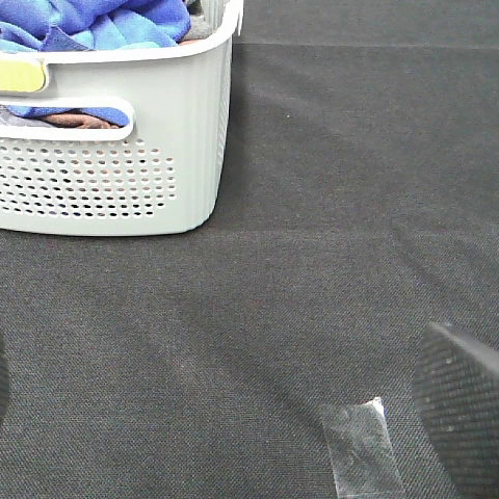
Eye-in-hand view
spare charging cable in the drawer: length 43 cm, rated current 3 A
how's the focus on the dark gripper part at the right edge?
It's blurry compared with the cloth around it.

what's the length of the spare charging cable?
43 cm

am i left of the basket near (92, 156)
nope

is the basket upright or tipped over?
upright

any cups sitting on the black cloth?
No, there are no cups on the cloth.

